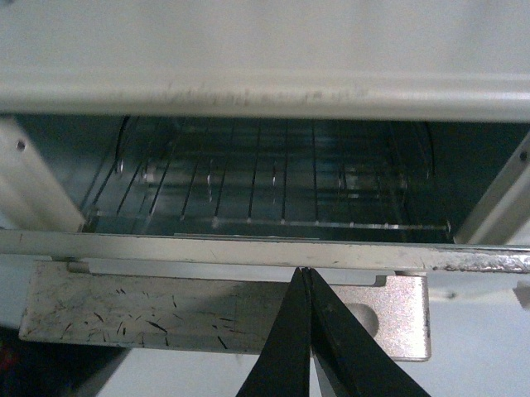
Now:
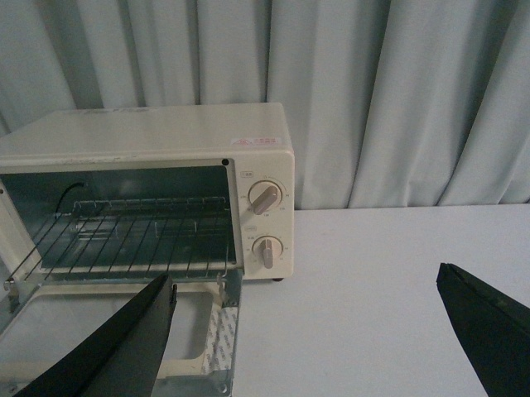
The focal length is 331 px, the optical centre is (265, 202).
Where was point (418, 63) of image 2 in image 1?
out of view
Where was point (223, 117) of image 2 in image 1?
out of view
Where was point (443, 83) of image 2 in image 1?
out of view
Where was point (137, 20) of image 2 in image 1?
out of view
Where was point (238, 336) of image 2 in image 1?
out of view
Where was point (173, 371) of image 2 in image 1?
out of view
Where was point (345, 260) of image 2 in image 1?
out of view
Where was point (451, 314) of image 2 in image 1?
on the gripper
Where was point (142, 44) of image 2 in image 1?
out of view
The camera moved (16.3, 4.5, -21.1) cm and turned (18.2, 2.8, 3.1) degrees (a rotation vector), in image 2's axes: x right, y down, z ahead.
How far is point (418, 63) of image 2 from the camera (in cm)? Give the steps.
Match in image 1: out of view, so can't triangulate
Estimated depth ≈ 45.7 cm
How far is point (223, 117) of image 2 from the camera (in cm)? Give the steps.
Match in image 1: out of view, so can't triangulate
Estimated depth ≈ 43.9 cm
